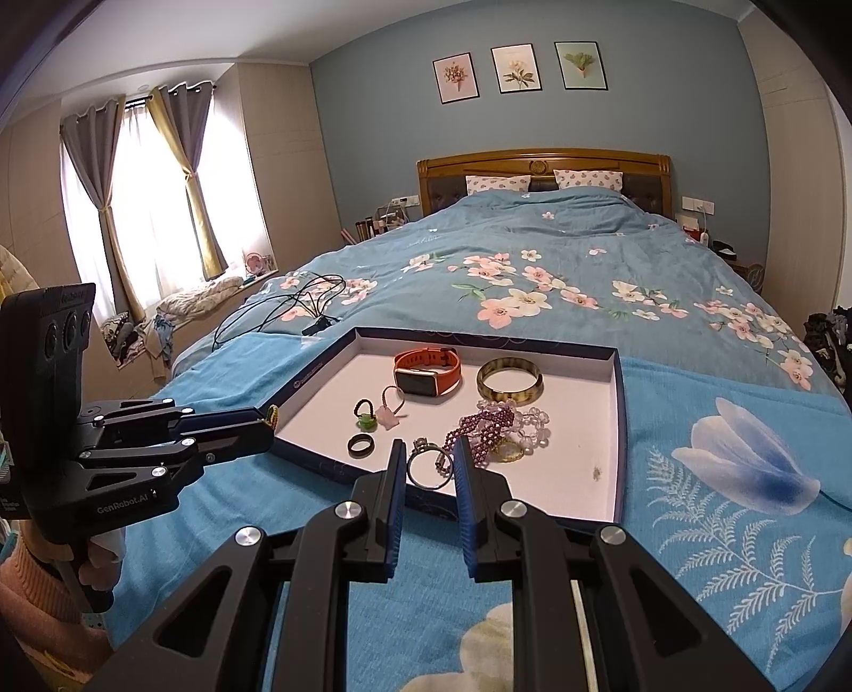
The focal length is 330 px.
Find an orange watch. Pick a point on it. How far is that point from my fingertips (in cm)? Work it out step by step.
Where the fingertips would meet: pixel (430, 459), depth ≈ 12.9 cm
Orange watch: pixel (409, 376), depth ≈ 30.2 cm
Forward = object depth − fingertip depth = 30.2 − 12.9 = 17.3 cm
Right of the fingertips ≈ -1.8 cm
Down from the fingertips ≈ -3.0 cm
Straight-line distance = √(forward² + right² + down²) = √(17.3² + (-1.8)² + (-3.0)²) = 17.7 cm
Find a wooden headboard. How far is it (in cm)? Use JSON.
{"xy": [442, 186], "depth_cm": 213.0}
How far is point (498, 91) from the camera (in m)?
1.607
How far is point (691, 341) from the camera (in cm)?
43.9
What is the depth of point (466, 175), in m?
2.001
